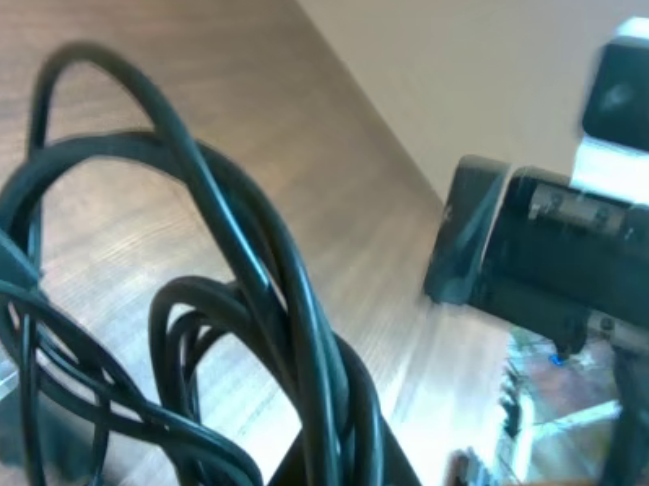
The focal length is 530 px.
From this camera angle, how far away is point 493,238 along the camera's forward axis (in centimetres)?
23.3

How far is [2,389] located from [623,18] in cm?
76.3

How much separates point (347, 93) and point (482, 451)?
1.727 ft

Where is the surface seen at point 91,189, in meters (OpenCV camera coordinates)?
(-0.170, -0.039, 0.394)

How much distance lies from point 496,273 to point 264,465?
24.7cm

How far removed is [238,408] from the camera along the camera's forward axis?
1.296 ft

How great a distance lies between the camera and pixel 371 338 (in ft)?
1.813

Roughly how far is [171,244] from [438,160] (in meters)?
0.528

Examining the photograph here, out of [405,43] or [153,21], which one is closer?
[153,21]

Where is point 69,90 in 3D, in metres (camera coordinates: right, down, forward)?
(-0.200, -0.120, 0.422)

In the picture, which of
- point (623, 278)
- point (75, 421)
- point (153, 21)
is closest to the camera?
point (623, 278)

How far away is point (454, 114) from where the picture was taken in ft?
2.602

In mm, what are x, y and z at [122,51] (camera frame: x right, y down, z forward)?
(-182, -174, 487)

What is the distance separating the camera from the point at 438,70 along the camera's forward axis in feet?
2.543

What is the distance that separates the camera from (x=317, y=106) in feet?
2.316

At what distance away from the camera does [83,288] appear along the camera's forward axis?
0.353 meters

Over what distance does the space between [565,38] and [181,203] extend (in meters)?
0.561

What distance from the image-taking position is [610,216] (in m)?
0.208

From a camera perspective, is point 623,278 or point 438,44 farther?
point 438,44

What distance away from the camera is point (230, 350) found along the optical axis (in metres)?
0.415

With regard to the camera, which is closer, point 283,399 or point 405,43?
point 283,399

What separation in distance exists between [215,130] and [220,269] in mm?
158

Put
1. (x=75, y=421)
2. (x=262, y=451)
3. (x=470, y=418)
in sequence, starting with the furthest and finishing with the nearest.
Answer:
(x=470, y=418)
(x=262, y=451)
(x=75, y=421)
